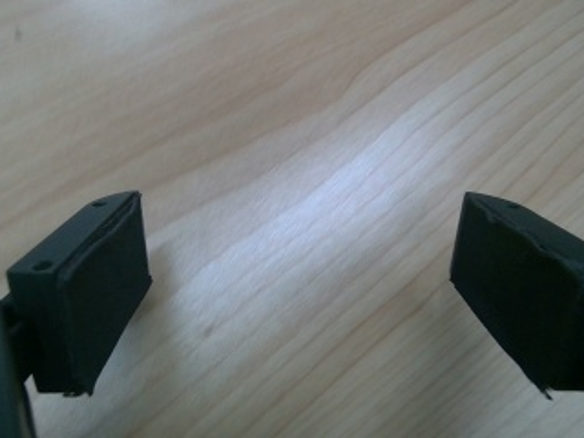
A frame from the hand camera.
So which is further, the spot at pixel [269, 329] or the spot at pixel [35, 298]?
=> For the spot at pixel [269, 329] versus the spot at pixel [35, 298], the deeper object is the spot at pixel [269, 329].
What's the camera's distance to the spot at pixel [225, 340]? No need to be exact.
=> The range from the camera to the spot at pixel [225, 340] is 0.10 meters.
How far away from the viewer does the spot at pixel [438, 256] sit? No need to be exact.
=> The spot at pixel [438, 256] sits 0.12 meters from the camera.
Give me the range from the camera to the spot at pixel [119, 407]. No need to be exact.
=> The spot at pixel [119, 407] sits 0.09 meters from the camera.
Which of these is closer to the viewer: the spot at pixel [522, 232] or the spot at pixel [336, 143]?
=> Of the spot at pixel [522, 232] and the spot at pixel [336, 143], the lower depth value goes to the spot at pixel [522, 232].
Compute the norm of the vector from the spot at pixel [336, 143] to the spot at pixel [269, 329]. No need to be exact.
=> Measured in 3D, the distance from the spot at pixel [336, 143] to the spot at pixel [269, 329] is 0.06 meters.
what's the real distance the spot at pixel [522, 232] to the spot at pixel [119, 407]
No need to be exact.
=> A straight line from the spot at pixel [522, 232] to the spot at pixel [119, 407] would be 0.10 meters long.
